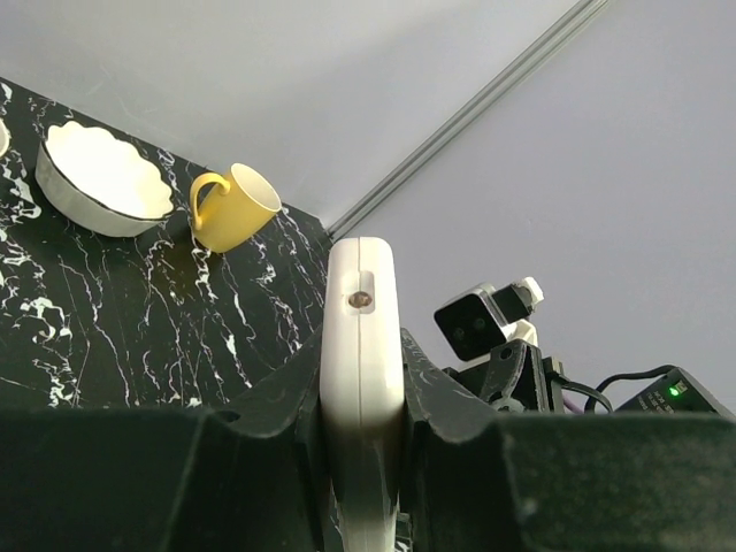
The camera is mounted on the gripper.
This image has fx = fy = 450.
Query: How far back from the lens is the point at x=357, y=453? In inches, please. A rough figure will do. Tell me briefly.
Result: The depth of the point at x=357, y=453 is 3 in.
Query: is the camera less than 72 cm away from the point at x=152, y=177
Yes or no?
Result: Yes
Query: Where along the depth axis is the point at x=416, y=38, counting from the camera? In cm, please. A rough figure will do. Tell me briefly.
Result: The estimated depth of the point at x=416, y=38 from the camera is 72 cm.
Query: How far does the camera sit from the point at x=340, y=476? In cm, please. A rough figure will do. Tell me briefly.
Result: Along the camera's viewing axis, the point at x=340, y=476 is 9 cm out.
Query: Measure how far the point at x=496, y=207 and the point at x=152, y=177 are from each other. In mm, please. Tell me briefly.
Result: Straight-line distance, the point at x=496, y=207 to the point at x=152, y=177: 596 mm.
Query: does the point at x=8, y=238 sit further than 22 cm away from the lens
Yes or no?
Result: Yes
